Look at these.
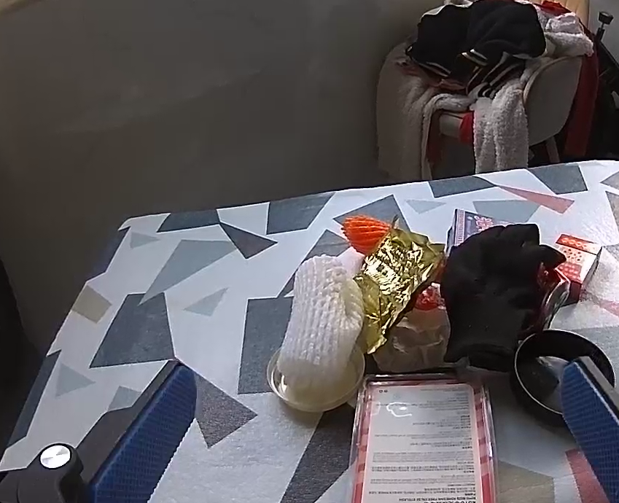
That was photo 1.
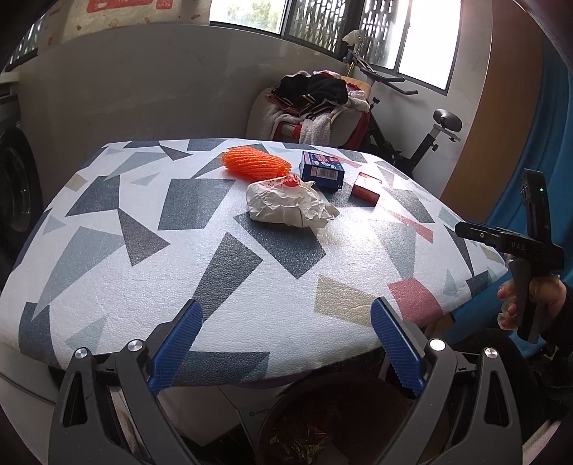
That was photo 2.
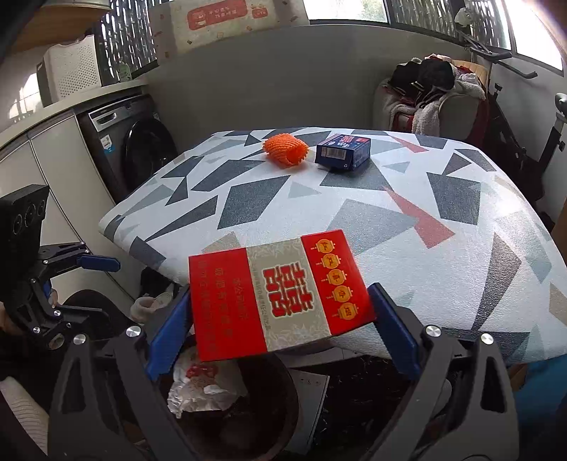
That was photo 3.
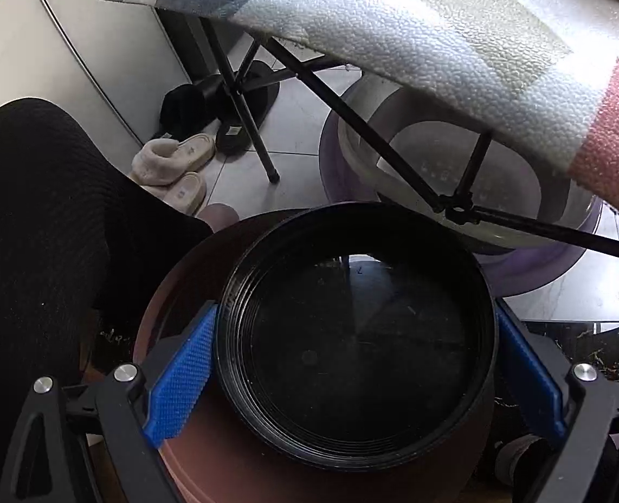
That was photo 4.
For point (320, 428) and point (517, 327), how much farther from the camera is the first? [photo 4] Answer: around 2.1 centimetres
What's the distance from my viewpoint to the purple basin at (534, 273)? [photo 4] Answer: around 40.4 centimetres
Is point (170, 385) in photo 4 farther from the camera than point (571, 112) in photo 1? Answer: no
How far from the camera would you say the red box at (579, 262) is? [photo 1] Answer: around 45.0 centimetres
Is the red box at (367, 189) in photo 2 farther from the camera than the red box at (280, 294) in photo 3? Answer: yes
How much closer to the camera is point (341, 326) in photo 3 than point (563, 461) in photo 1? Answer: 19.0 centimetres
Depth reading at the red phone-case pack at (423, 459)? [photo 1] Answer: around 31.7 centimetres
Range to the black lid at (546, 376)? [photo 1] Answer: around 34.4 centimetres
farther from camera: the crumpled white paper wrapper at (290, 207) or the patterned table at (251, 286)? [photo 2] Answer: the crumpled white paper wrapper
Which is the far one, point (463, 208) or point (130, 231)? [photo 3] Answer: point (130, 231)
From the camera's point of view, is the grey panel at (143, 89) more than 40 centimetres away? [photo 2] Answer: yes
